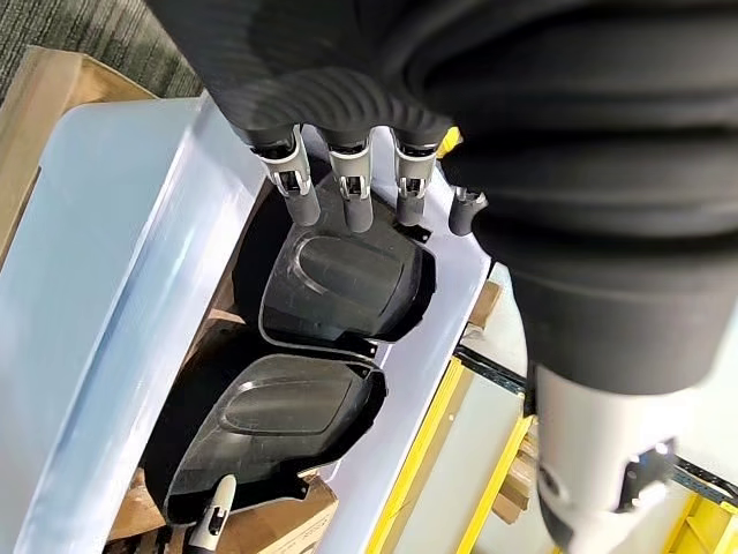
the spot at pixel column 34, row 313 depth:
23 cm
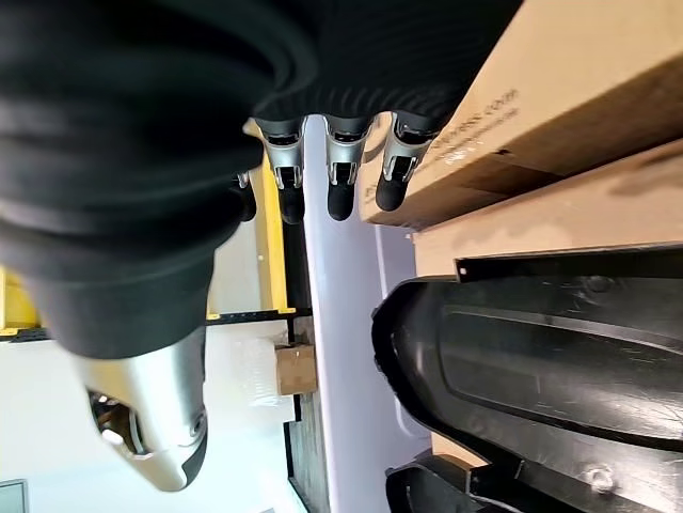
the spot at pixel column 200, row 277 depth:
6 cm
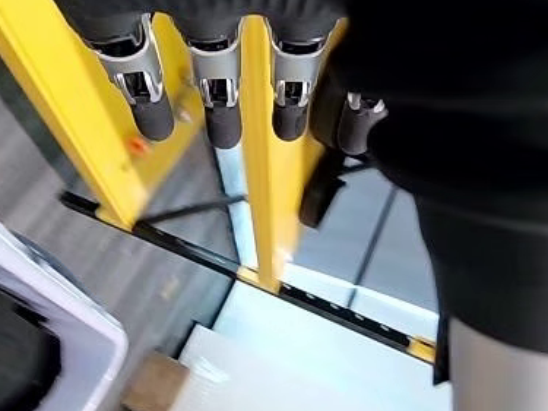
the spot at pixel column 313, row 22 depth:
10 cm
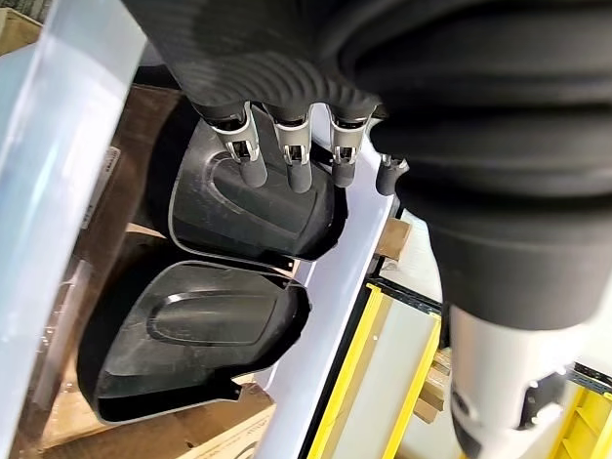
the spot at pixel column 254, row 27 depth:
7 cm
